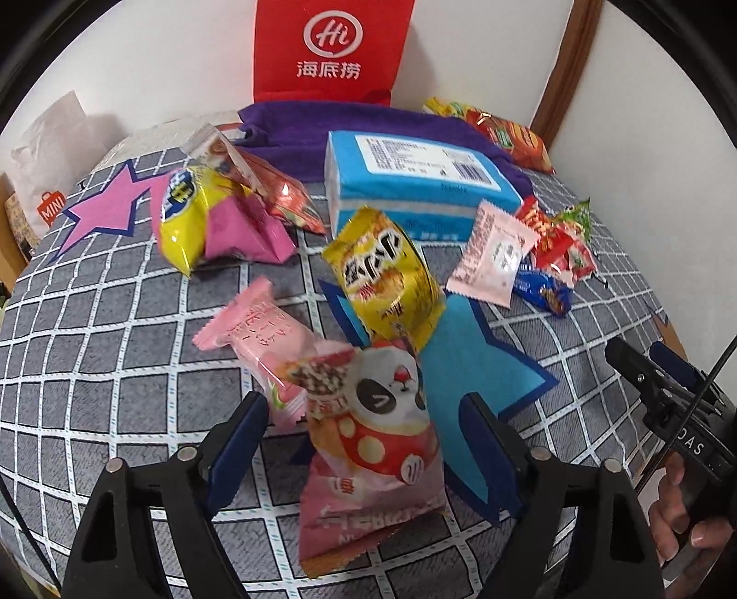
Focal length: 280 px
Between pixel [517, 392] and pixel [299, 482], the one more in the foreground is pixel [299, 482].
In the real scene, pixel [476, 139] and pixel [438, 267] are separated by 297 millimetres, point to point.
Pixel [135, 326] lies at a distance from pixel [517, 392] of about 250 millimetres.
Straight-line distance, pixel [212, 196] to pixel [299, 482]: 162 millimetres.
Pixel [476, 139] is at a depth of 344 millimetres.
For pixel [438, 267] versus pixel [135, 326], closer to the camera is pixel [135, 326].
Between pixel [212, 196] and pixel [605, 309], the lens is nearest to pixel [212, 196].
